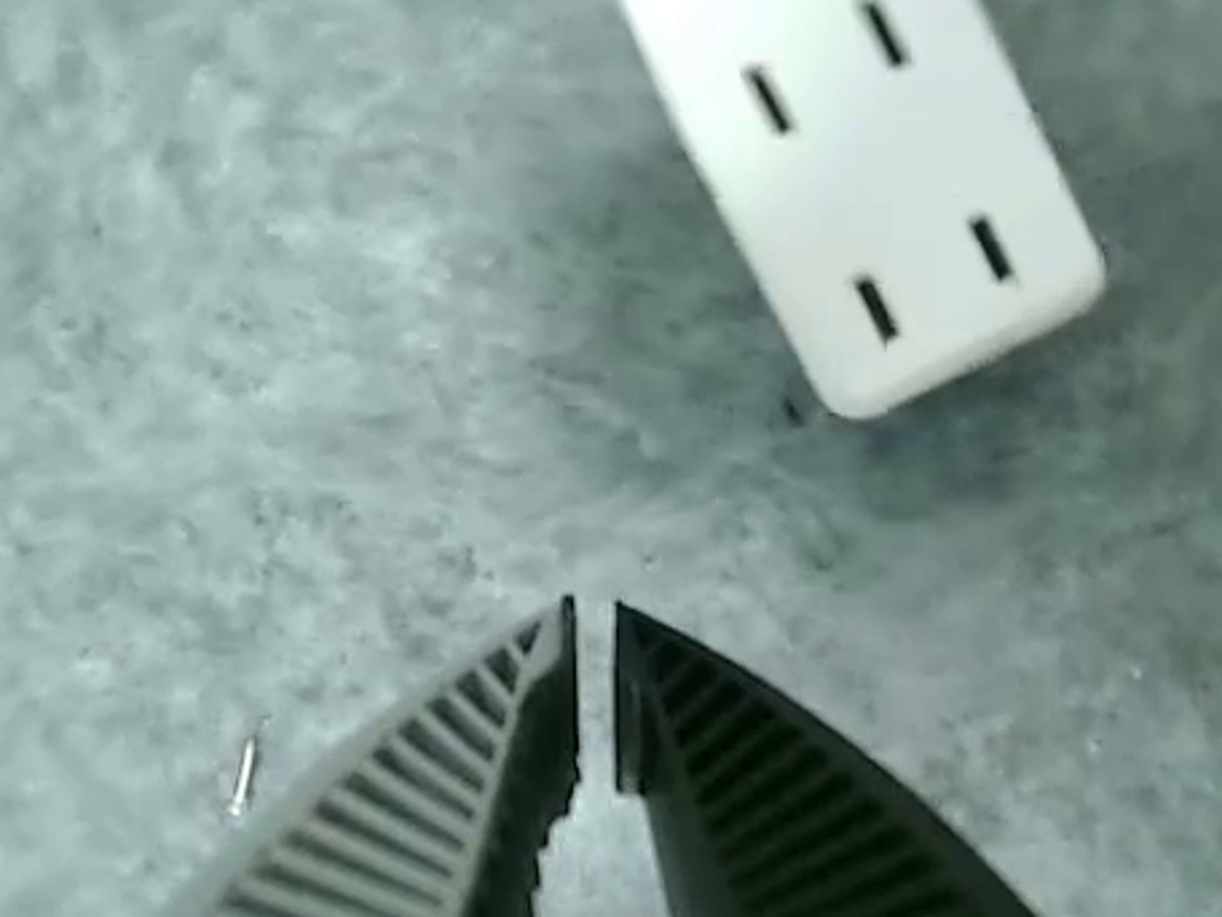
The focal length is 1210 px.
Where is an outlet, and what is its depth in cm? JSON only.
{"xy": [842, 100], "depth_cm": 11.1}
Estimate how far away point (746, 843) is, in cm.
9.3
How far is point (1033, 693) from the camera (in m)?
0.138
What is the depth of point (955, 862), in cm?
8.9
